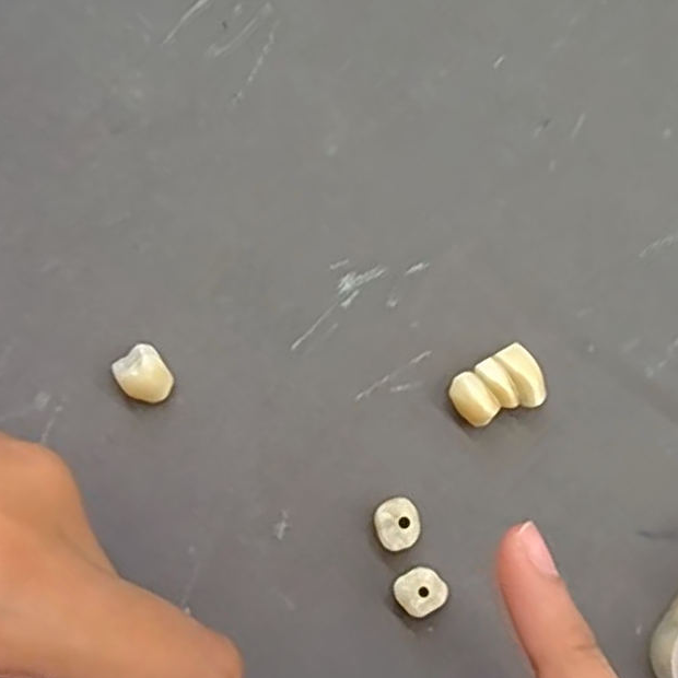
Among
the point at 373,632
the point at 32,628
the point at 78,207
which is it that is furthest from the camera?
the point at 78,207

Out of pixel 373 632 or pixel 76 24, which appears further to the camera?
pixel 76 24

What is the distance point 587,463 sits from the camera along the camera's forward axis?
17.2 centimetres

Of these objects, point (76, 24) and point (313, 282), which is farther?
point (76, 24)

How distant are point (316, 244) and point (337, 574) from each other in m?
0.07

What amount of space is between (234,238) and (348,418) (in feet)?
0.17

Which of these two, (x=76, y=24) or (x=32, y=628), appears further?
(x=76, y=24)

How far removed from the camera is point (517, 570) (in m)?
0.13

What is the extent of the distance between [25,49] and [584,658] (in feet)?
0.61

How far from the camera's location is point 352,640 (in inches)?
6.50

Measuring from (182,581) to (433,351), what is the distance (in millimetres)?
73

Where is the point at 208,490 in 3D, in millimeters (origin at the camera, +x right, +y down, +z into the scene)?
(-28, 33, 169)

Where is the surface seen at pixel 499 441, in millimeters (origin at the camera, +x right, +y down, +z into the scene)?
(36, 23, 173)

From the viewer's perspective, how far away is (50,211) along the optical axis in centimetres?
18.8

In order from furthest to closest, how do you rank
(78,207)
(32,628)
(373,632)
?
(78,207) → (373,632) → (32,628)

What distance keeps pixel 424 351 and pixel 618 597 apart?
0.07m

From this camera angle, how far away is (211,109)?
0.19 m

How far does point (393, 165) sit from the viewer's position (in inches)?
7.40

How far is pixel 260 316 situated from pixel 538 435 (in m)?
0.07

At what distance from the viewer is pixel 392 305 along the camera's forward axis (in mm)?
176

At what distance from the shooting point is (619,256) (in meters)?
0.18

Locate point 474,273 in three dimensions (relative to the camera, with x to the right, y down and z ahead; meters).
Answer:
(0.031, -0.015, 0.178)

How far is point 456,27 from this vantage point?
0.640ft
